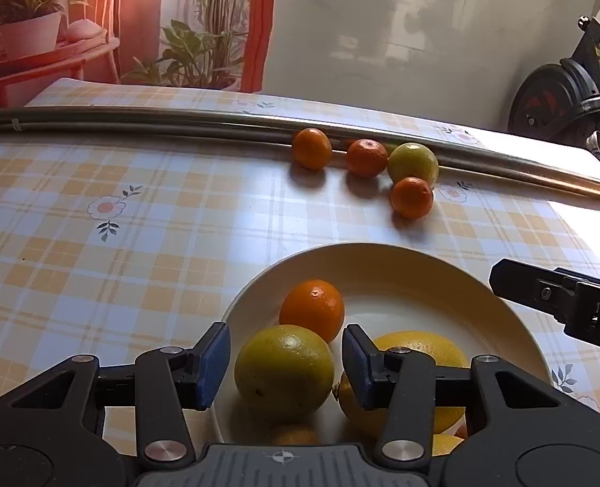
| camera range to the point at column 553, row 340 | 26 centimeters |
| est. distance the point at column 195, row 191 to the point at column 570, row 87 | 128 centimeters |
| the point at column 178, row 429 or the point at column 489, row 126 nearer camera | the point at column 178, row 429 |
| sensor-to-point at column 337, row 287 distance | 26 centimeters |
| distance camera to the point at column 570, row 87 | 102 centimeters |
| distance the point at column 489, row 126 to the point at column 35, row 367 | 174 centimeters |
